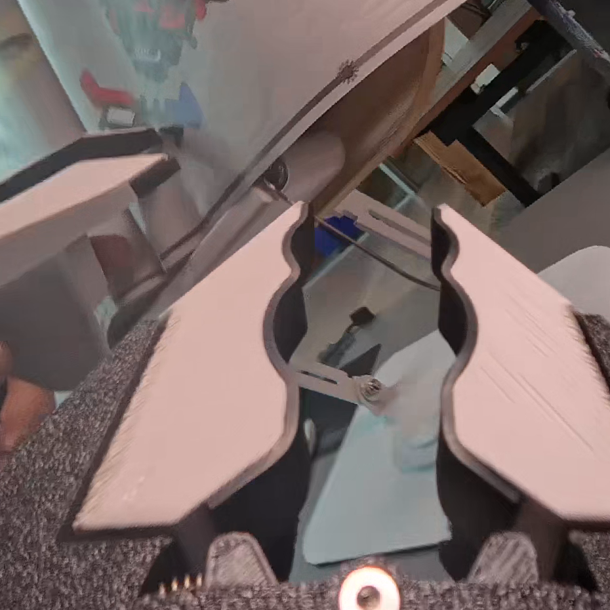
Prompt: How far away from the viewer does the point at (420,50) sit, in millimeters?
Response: 146 mm

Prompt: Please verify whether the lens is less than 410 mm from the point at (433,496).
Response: yep

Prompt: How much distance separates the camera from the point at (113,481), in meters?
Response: 0.073 m

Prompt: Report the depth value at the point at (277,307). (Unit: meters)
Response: 0.101 m

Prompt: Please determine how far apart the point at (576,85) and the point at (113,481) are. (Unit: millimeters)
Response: 3218 mm

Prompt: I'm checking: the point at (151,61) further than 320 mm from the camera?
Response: nope

